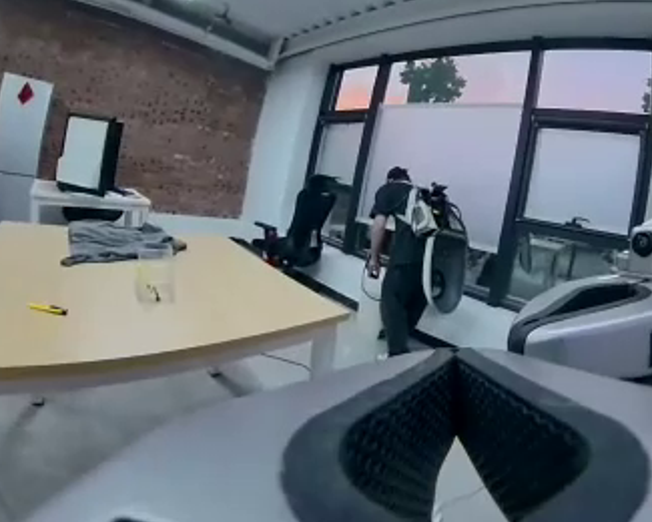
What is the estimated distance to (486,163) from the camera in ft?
7.042

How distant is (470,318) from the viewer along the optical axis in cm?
221.6

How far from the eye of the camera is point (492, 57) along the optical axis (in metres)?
1.995

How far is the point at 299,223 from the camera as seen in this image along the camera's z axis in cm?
295.4

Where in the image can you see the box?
(153, 278)

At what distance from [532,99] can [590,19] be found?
2.553 ft

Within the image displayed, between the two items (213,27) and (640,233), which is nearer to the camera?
(640,233)

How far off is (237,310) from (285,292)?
0.700 ft

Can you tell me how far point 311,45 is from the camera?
3314 mm

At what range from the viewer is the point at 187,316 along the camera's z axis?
2.616 ft

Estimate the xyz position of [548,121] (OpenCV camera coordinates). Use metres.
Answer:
(1.583, -1.030, 1.652)

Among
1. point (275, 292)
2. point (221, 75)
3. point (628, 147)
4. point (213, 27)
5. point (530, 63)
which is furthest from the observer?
point (221, 75)

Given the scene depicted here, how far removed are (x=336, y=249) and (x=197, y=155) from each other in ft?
7.698

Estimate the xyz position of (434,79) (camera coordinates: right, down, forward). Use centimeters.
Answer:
(94.7, -178.4, 250.4)

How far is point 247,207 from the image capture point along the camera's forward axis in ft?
15.166

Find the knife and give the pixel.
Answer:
(49,310)

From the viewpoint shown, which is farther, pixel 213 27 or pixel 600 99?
pixel 213 27

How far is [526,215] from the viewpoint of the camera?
191.9 centimetres

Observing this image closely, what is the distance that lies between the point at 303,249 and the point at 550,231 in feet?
7.154
